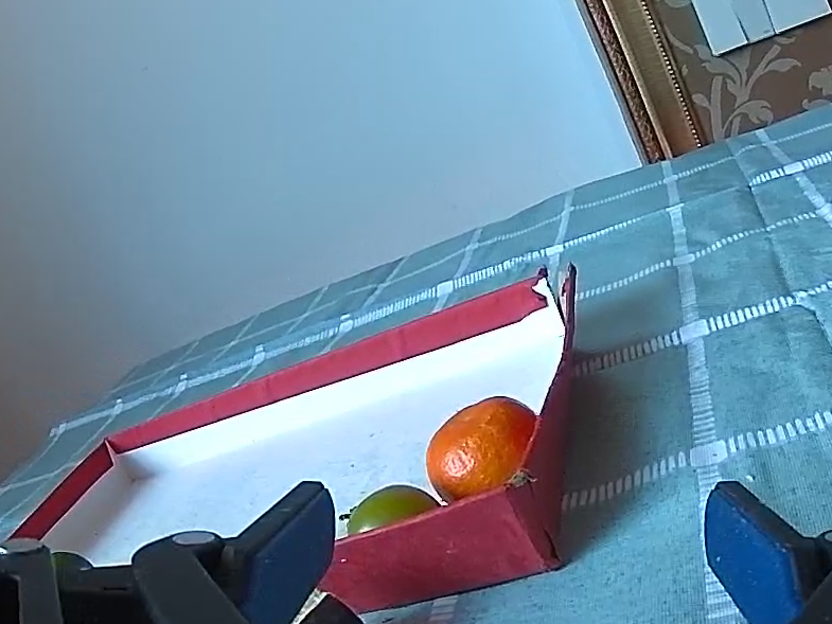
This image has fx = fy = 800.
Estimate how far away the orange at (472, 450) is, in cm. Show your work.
Physical size ≈ 4.1 cm
Opposite edges: (428, 469), (535, 425)
Apparent size = √((535 - 428)² + (469 - 425)²) = 116 px
Distance from the camera = focal length × physical size / apparent size = 800 × 4.1 / 116 = 28.3 cm
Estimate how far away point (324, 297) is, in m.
0.762
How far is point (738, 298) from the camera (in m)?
0.368
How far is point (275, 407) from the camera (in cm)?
44.0
